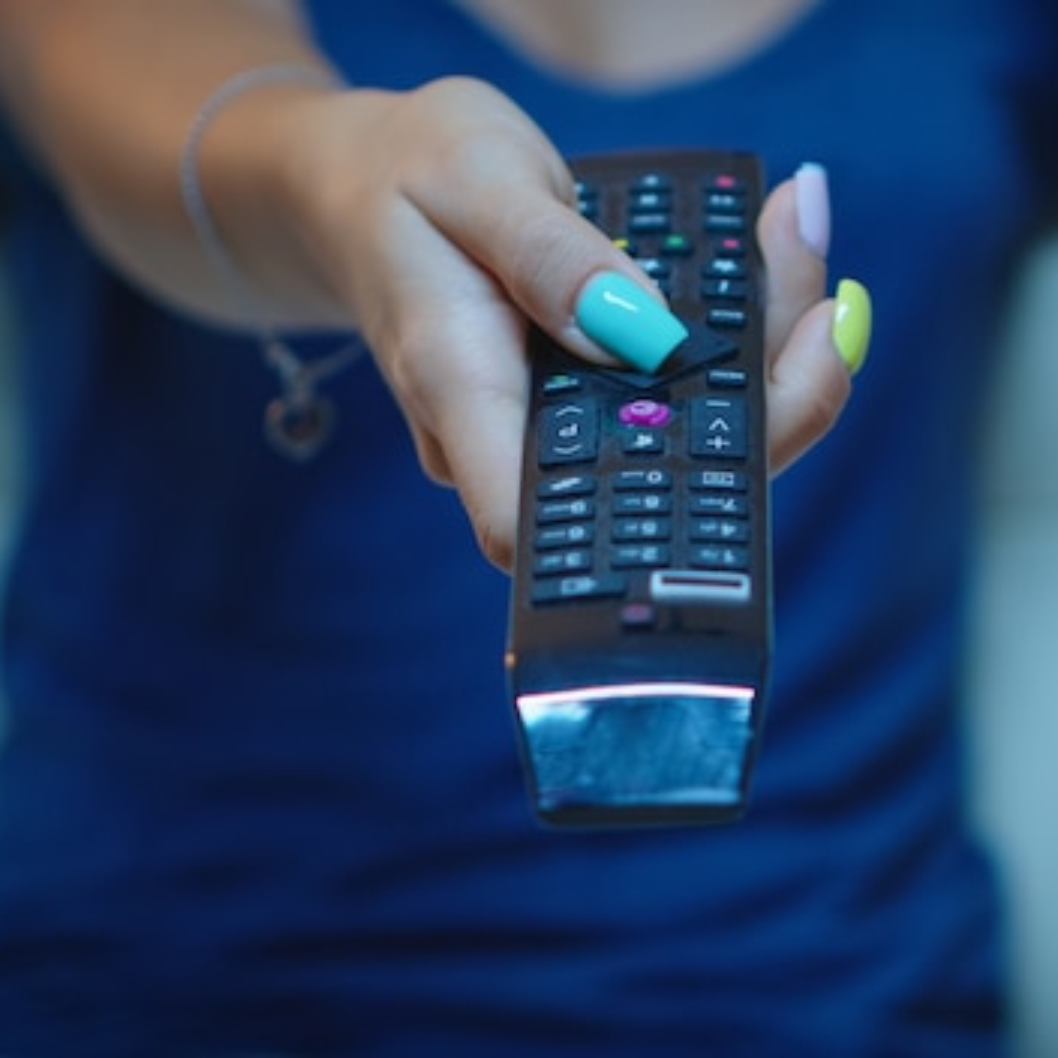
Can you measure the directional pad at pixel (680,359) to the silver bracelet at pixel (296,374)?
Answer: Approximately 0.162 m.
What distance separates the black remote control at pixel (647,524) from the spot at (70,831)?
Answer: Roughly 0.318 m.
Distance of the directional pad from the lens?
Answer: 0.610 m or so.
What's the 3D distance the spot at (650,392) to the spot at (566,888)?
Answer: I get 0.249 m.
